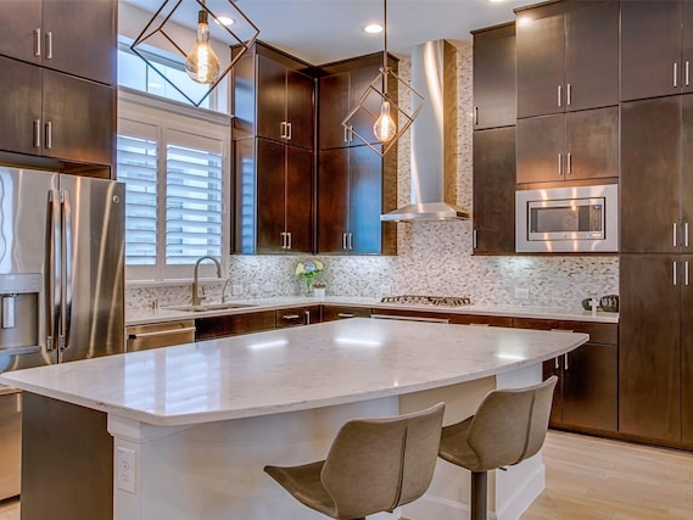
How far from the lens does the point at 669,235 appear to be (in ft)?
12.2

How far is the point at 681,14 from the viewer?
12.1 ft

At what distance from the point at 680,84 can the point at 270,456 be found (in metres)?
3.59

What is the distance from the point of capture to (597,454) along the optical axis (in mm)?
3651

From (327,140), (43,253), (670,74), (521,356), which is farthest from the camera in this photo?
(327,140)

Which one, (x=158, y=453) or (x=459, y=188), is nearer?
(x=158, y=453)

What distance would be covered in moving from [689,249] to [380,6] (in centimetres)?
281

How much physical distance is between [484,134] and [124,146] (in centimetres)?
292

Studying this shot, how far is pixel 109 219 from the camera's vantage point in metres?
3.40

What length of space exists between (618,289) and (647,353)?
0.77 meters

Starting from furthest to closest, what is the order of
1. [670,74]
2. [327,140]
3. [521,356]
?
[327,140]
[670,74]
[521,356]

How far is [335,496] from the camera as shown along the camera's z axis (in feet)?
5.08

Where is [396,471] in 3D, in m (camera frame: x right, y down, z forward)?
(0.15, 0.62, 1.60)

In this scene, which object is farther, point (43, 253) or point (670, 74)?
point (670, 74)

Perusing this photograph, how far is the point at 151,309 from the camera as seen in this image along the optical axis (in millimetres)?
4356

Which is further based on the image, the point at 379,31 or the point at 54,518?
the point at 379,31

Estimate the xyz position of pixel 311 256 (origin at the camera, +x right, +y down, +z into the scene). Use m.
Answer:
(-0.39, -0.04, 6.04)

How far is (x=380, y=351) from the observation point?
7.81ft

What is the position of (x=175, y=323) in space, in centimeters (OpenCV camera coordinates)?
(-119, 44, 383)

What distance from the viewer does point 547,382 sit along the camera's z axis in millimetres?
2103

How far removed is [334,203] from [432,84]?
4.87 feet

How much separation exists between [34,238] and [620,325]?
3.81m

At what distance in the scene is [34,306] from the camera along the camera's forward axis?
3.06 m
